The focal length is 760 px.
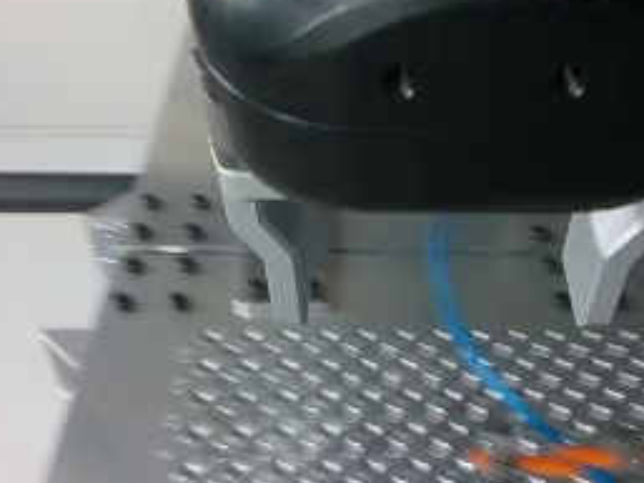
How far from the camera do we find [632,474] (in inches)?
12.92

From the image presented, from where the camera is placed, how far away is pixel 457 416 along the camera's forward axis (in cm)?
35.6

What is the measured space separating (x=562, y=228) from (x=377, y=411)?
185 mm

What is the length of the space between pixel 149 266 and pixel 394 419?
6.77 inches

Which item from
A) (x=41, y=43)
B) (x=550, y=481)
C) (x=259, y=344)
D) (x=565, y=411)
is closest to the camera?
(x=550, y=481)

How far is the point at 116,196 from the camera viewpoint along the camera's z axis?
55.4 centimetres

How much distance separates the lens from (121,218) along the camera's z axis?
50.7cm

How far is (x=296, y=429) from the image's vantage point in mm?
354

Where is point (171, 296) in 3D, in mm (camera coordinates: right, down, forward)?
(-81, 30, 421)

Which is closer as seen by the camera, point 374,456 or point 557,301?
point 374,456

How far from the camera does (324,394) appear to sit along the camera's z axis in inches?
14.54

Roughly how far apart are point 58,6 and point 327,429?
81.2cm

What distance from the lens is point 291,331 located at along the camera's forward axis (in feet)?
1.320

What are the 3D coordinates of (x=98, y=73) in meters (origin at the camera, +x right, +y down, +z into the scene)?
(-0.293, -0.221, 1.047)

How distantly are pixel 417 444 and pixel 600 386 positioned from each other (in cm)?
9.9

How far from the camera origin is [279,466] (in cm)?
33.8

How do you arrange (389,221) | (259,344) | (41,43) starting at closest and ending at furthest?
(259,344) → (389,221) → (41,43)

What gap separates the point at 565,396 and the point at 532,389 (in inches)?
0.63

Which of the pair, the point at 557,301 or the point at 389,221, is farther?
the point at 389,221

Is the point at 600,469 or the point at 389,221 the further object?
the point at 389,221

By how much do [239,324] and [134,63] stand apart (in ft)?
2.317

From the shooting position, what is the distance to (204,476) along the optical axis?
13.22 inches

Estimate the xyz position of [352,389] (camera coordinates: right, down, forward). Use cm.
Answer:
(1.5, 7.2, 37.0)
